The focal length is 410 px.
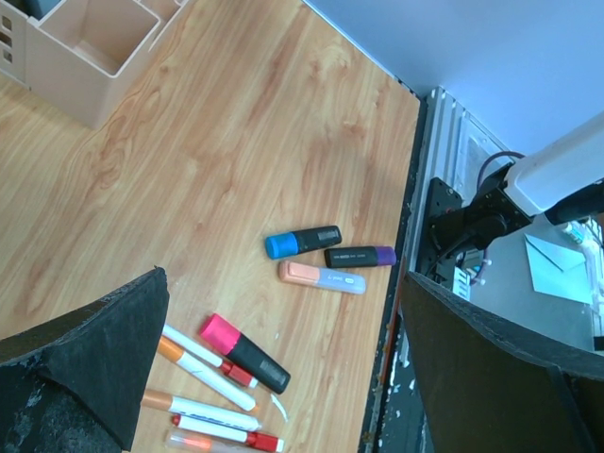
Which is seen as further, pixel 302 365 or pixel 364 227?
pixel 364 227

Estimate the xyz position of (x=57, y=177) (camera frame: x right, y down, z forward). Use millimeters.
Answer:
(-219, -43, 355)

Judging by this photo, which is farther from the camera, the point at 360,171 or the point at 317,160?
the point at 360,171

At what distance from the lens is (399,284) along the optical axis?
56.3cm

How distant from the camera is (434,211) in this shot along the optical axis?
632 mm

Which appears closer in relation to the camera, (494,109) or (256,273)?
(256,273)

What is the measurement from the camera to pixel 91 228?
359mm

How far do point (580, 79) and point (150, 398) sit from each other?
0.801m

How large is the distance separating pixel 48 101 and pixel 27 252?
144 millimetres

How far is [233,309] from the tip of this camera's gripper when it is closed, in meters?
0.281

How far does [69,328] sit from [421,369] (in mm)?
99

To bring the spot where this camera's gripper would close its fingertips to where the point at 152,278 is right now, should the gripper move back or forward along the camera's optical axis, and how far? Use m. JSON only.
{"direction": "back", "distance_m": 0.020}

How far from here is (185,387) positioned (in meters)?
0.366

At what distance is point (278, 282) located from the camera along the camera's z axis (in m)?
0.453

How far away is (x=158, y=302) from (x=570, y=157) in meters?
0.471

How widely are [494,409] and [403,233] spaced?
0.527m

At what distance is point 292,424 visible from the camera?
0.414 metres

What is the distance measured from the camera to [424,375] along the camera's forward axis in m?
0.124

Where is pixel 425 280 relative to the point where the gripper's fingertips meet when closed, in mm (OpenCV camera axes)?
(46, -1, -17)

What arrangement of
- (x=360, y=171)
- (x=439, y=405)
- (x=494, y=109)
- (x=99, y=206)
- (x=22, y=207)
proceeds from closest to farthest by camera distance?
1. (x=439, y=405)
2. (x=22, y=207)
3. (x=99, y=206)
4. (x=360, y=171)
5. (x=494, y=109)

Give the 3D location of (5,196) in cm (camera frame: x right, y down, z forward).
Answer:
(-24.7, -2.5, 32.8)

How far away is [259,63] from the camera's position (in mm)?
533

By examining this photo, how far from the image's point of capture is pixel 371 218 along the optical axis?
0.567m

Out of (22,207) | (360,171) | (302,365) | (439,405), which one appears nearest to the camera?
(439,405)

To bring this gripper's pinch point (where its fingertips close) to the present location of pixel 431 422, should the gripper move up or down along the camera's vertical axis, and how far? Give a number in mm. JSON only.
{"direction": "down", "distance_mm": 38}

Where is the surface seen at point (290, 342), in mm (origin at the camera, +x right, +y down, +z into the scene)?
(-13, 125, 440)

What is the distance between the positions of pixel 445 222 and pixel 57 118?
1.637 ft
